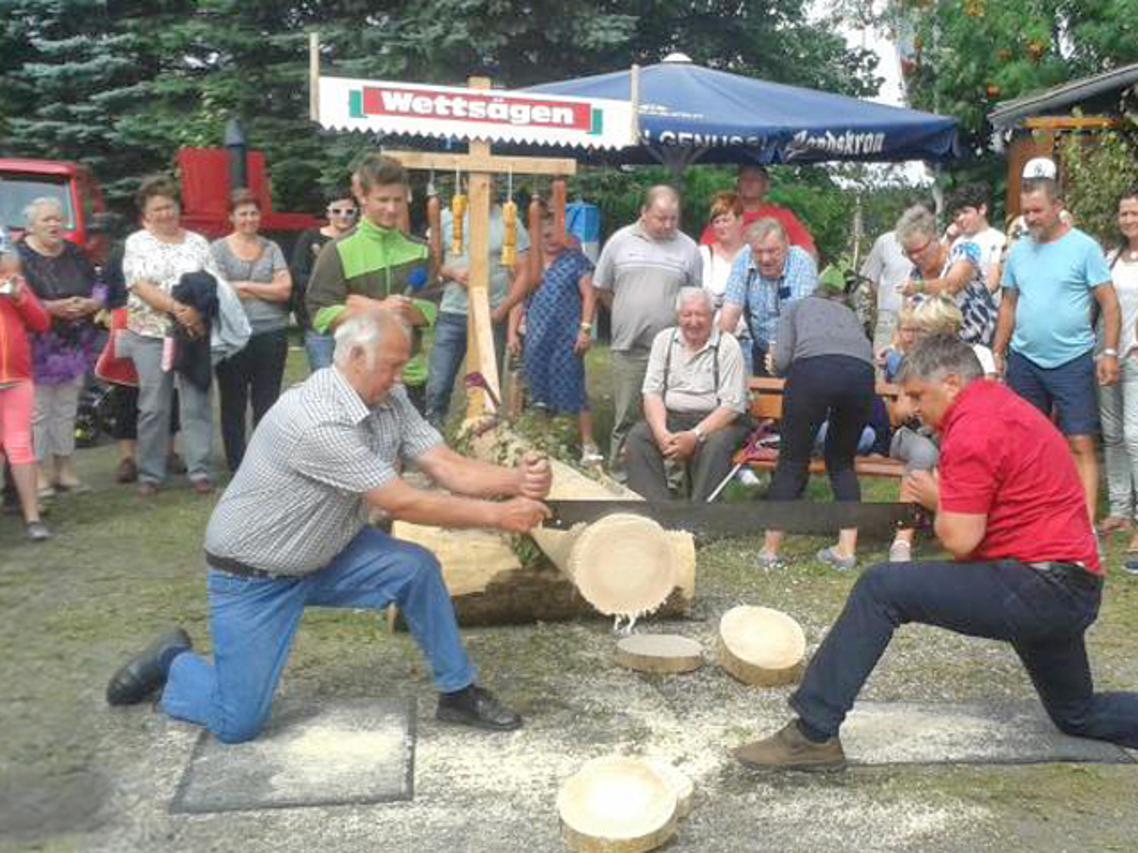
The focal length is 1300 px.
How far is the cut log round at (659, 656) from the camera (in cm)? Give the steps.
Edge pixels: (615, 652), (704, 655)
Real span ≈ 37.7 cm
Span in pixels = √((704 − 615)² + (655 − 652)²) = 89 px
Depth = focal length × real span ÷ span in pixels = 1300 × 37.7 ÷ 89 = 550.7 cm
